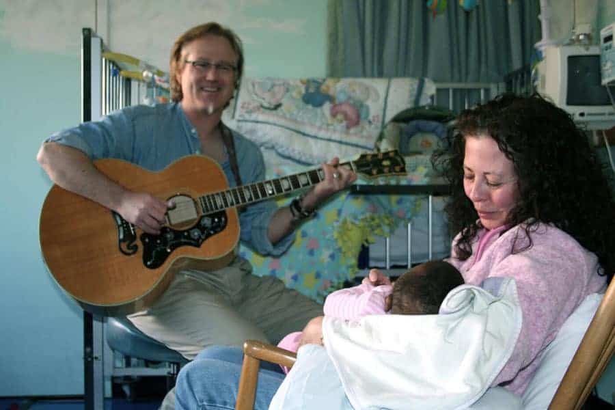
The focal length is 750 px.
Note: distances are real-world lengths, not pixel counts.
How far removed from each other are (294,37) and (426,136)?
0.91m

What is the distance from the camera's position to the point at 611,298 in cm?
96

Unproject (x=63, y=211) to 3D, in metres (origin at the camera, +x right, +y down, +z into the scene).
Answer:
(-0.71, 0.02, 2.17)

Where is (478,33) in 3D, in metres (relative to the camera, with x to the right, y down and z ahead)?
(0.82, -0.82, 3.58)

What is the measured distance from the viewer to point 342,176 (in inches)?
94.0

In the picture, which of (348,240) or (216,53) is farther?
(348,240)

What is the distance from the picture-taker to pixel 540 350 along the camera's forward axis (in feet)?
3.76

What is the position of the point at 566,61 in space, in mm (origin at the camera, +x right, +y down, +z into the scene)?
(896, -498, 2590)

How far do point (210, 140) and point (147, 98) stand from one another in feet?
2.27

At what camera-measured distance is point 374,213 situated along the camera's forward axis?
2.97 m

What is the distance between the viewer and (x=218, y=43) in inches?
96.6

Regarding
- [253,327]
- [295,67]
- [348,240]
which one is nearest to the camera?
[253,327]

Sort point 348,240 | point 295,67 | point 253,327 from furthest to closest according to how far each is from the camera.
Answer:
point 295,67
point 348,240
point 253,327

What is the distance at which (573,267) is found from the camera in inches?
43.9

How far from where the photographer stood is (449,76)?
11.6 ft

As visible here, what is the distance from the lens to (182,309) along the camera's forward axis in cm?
209

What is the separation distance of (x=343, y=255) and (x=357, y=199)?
233mm

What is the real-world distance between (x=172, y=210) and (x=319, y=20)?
1662 mm

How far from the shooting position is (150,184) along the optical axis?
7.39 feet

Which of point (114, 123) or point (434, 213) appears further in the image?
point (434, 213)

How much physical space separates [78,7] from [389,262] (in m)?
1.82

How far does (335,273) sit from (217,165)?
0.84 metres

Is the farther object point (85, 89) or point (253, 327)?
point (85, 89)
